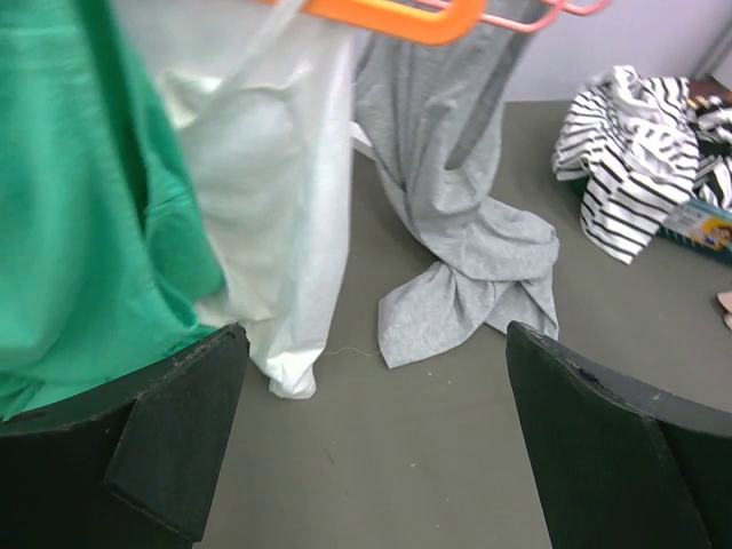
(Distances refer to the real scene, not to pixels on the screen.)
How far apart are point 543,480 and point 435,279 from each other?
0.374 meters

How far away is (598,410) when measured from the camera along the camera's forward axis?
0.085 m

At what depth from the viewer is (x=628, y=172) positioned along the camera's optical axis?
551 mm

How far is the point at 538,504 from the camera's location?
0.393 meters

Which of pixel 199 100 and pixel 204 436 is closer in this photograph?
pixel 204 436

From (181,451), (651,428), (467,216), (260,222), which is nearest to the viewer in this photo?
(651,428)

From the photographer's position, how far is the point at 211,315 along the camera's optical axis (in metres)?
0.396

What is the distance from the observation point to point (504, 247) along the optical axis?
0.503 meters

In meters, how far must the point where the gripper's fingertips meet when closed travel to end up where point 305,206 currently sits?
0.140

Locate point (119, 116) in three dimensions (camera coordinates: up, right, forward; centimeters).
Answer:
(7.3, -11.6, 20.3)

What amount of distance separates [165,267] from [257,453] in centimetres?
19.1

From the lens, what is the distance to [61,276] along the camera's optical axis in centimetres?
24.5

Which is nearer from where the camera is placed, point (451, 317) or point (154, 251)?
point (154, 251)

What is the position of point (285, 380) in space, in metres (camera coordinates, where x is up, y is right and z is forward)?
(-0.092, -0.075, 0.389)

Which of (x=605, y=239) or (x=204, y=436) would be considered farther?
(x=605, y=239)

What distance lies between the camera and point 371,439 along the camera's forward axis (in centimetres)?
41.1

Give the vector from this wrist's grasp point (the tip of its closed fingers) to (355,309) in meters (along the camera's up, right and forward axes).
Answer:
(-0.018, -0.019, 0.345)

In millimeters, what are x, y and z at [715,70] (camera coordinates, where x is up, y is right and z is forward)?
(384, 644, 829)

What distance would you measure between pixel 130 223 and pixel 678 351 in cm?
56.8

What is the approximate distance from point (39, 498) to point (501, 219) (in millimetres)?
541

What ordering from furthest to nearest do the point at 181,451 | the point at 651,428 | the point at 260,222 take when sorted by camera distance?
1. the point at 260,222
2. the point at 181,451
3. the point at 651,428

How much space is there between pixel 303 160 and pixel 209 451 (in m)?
0.185

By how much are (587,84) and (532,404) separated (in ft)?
2.182

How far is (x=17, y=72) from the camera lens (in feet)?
0.538

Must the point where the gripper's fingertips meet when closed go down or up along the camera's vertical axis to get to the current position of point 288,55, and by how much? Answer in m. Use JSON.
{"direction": "up", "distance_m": 0.122}

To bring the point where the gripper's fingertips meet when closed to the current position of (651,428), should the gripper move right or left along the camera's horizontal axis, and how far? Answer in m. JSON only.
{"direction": "right", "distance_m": 0.043}

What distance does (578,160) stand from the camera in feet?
1.871
